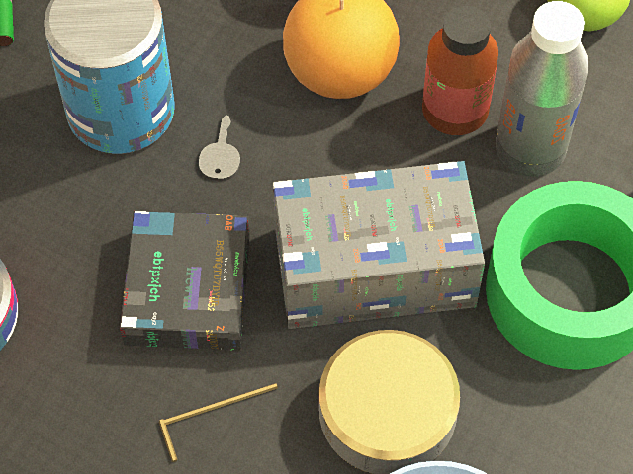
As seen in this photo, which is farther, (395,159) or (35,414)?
(395,159)

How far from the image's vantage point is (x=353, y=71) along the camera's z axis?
1052 millimetres

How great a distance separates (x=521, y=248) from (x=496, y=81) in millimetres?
149

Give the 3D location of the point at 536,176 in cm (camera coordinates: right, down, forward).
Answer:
(14.8, -4.1, 107.3)

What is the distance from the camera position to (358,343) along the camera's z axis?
3.202 feet

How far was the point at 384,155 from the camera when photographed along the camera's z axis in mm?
1081

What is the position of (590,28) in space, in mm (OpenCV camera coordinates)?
(190, -145, 1107)

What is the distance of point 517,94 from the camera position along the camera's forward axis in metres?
1.00

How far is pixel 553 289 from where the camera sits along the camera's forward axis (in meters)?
1.03

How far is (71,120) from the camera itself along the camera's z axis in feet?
3.50

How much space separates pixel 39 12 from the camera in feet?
3.73

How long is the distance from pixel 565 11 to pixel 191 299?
0.29 metres

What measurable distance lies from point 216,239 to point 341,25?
16.4 cm

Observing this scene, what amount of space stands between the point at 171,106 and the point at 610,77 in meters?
0.30

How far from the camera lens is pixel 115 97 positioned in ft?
3.34

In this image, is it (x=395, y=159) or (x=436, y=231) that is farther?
(x=395, y=159)
